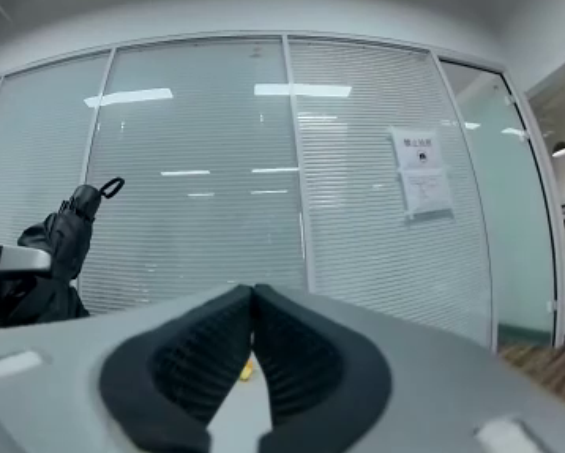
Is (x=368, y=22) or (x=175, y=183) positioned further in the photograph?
(x=368, y=22)

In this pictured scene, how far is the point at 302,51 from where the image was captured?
1.191m

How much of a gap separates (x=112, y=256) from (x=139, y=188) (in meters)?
0.348

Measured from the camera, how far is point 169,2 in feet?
3.604

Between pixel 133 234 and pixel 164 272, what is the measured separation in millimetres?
231

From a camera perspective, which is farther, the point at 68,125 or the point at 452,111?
the point at 452,111

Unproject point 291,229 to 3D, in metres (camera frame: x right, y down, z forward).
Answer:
(0.039, 0.015, 1.093)

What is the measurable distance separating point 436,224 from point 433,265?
215 mm

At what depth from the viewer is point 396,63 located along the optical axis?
128.7 cm

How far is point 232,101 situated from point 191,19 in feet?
2.554

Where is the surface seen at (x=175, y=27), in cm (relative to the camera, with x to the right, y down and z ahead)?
(-68.0, -126.8, 109.6)

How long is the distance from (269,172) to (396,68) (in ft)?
3.743

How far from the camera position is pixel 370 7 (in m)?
1.318

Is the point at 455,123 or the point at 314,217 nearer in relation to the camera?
the point at 314,217

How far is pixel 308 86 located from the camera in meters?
1.169

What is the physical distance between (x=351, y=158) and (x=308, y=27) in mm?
965

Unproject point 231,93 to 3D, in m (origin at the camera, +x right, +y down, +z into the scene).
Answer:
(-0.264, -0.693, 1.101)

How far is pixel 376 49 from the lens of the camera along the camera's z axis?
1.277 metres

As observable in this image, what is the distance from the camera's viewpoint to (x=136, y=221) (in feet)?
3.264

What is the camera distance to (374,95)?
1228 millimetres

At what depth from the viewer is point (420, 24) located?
1380 mm
